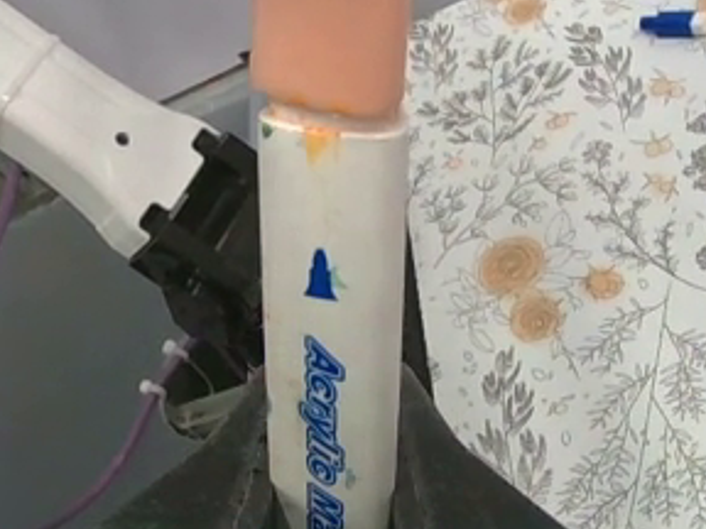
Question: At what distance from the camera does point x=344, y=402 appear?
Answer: 8.7 cm

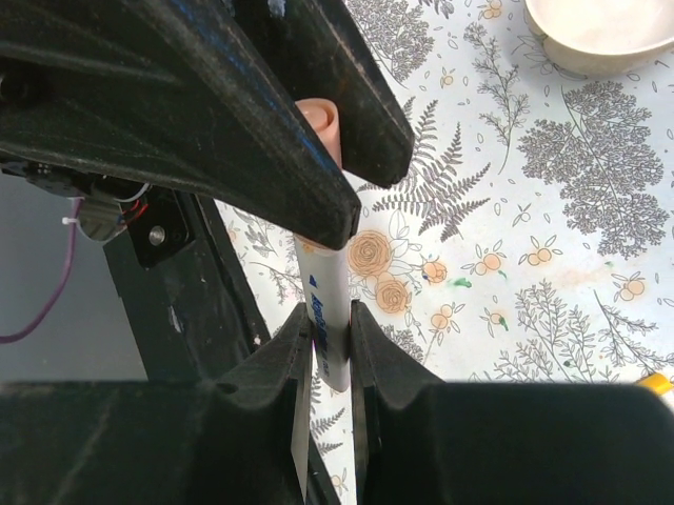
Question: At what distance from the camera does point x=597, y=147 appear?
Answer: 29.9 cm

